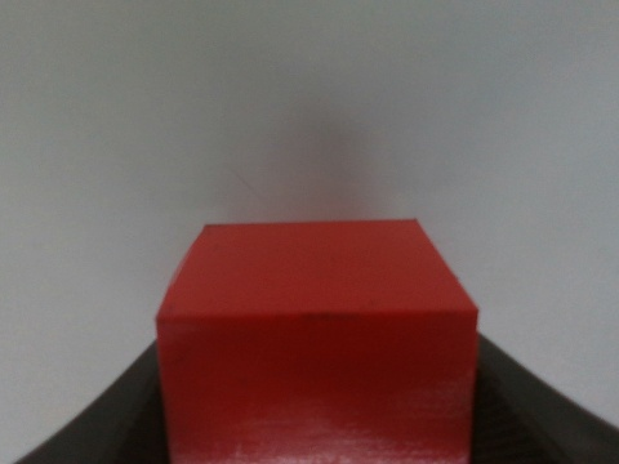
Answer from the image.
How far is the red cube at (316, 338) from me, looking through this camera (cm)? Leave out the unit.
9.2
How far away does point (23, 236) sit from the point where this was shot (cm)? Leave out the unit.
14.8
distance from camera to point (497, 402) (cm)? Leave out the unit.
9.1
